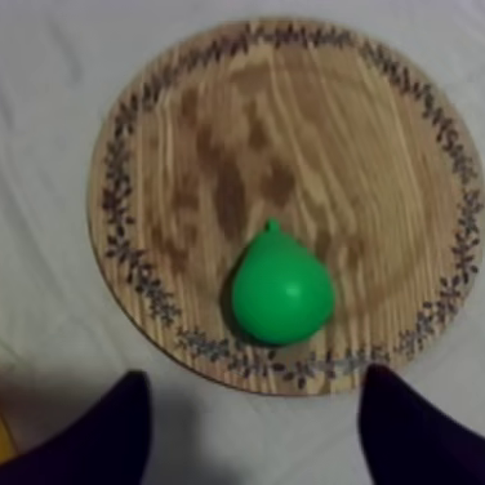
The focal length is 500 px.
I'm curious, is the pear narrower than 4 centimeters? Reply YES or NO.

NO

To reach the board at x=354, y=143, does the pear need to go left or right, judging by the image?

right

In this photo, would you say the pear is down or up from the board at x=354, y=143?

down

